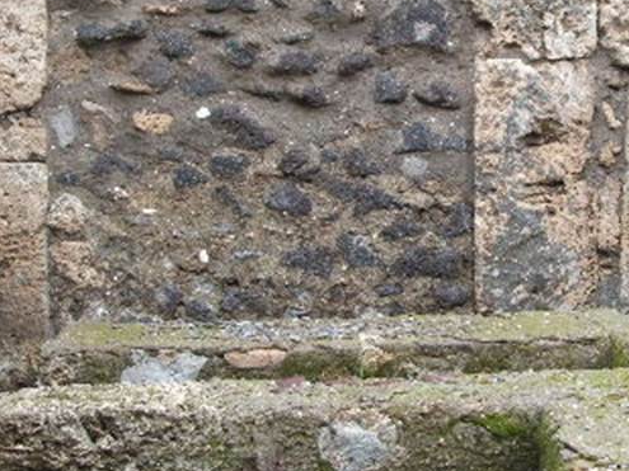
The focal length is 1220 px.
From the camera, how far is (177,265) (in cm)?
362

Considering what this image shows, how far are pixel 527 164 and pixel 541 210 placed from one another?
0.14 metres

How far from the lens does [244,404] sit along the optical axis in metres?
2.04

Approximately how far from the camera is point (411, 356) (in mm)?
2554

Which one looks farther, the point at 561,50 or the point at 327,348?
the point at 561,50

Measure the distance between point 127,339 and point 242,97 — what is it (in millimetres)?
1138

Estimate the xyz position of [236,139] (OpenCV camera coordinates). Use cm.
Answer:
(-22, -28, 361)

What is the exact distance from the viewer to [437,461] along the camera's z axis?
2.00 meters

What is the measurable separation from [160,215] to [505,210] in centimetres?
101

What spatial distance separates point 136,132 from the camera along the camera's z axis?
360cm

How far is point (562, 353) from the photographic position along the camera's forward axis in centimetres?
261

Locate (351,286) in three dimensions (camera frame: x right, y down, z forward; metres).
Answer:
(0.11, 0.15, 3.66)

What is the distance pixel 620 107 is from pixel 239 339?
1586mm

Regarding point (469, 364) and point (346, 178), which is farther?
point (346, 178)

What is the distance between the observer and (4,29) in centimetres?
353

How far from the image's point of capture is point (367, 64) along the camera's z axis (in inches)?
142

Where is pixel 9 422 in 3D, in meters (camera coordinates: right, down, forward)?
(-0.48, 0.30, 1.98)

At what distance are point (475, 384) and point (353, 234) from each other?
148 cm

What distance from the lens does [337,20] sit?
3603 millimetres

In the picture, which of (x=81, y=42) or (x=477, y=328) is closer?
(x=477, y=328)

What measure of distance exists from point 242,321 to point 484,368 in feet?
2.17
